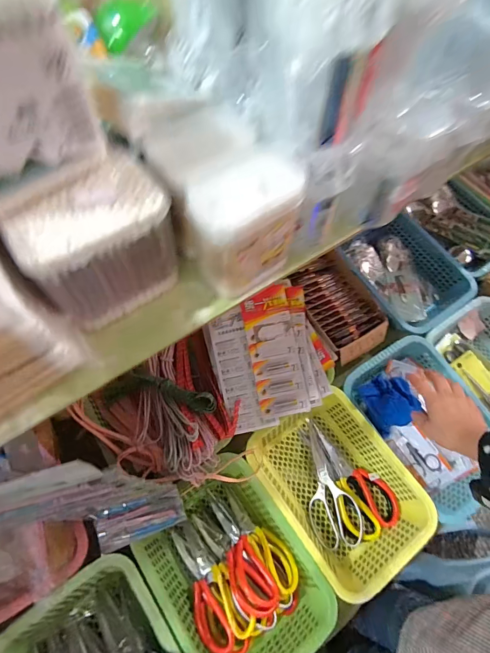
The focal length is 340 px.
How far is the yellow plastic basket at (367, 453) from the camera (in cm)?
63.0
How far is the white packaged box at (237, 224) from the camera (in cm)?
21.7
